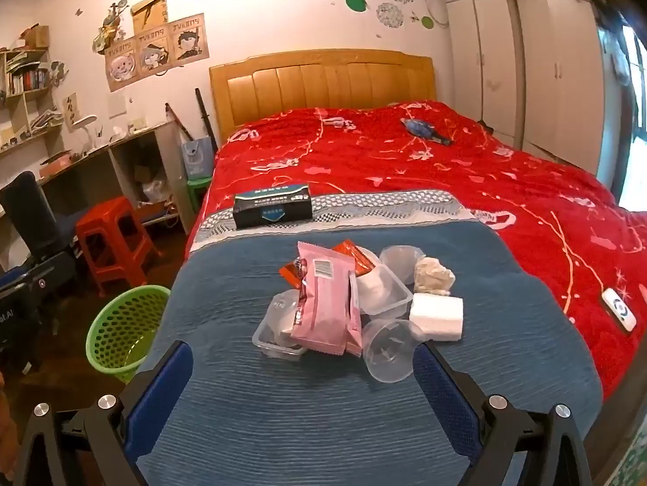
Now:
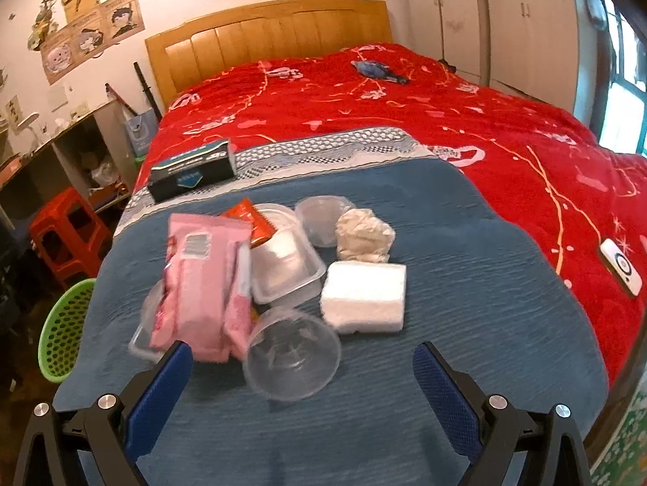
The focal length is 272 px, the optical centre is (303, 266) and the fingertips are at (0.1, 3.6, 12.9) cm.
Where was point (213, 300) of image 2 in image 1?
[340, 308]
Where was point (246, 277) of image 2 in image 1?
[356, 296]
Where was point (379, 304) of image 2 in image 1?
[447, 321]
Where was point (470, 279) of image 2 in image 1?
[502, 312]
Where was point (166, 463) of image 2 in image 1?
[278, 437]
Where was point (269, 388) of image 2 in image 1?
[374, 374]
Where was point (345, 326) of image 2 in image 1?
[425, 335]
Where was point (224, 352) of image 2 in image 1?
[342, 347]
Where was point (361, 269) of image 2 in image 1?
[435, 298]
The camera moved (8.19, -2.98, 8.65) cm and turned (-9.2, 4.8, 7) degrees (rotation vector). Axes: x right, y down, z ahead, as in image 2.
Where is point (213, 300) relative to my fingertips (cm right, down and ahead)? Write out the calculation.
In image 1: (340, 308)
Lens distortion: small
Without the rotation = (340, 308) rotated by (9.2, -4.8, -7) degrees = (319, 261)
Disparity in x = 319 − 213 = 106 px
Pixels from centre = 319 − 303 = 16 px
Depth = (focal length × move right − pixels from centre × move ahead) ÷ disparity = (272 × 8.19 − 16 × 8.65) ÷ 106 = (2227.68 − 138.4) ÷ 106 = 2089.28 ÷ 106 = 19.7 cm
Right of the camera ≈ -6.8 cm
Down from the camera ≈ 2.6 cm
Offset = (right, down, depth) − fingertips = (-6.8, 2.6, 19.7) − (0.1, 3.6, 12.9) = (-6.9, -1.0, 6.8) cm
Between the fingers? no
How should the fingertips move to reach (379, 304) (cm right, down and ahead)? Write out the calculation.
In image 1: (447, 321)
Lens distortion: too large to triangulate
Depth ≈ 18.8 cm
Right of the camera ≈ 5.4 cm
Down from the camera ≈ 2.7 cm
Offset = (right, down, depth) − fingertips = (5.4, 2.7, 18.8) − (0.1, 3.6, 12.9) = (5.3, -0.9, 5.9) cm
Between the fingers? no
